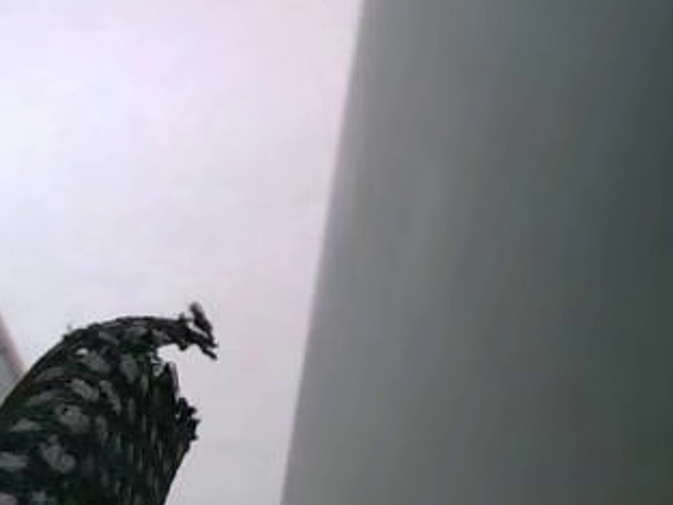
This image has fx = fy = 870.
distance camera pixel x=121, y=445
(1) 2 inches (2) 3 inches
2
Please determine how far apart pixel x=465, y=368 and pixel x=654, y=130 are. [inches]
1 inch
Is it more than 4 inches from the camera to pixel x=654, y=130?
(1) No (2) Yes
1
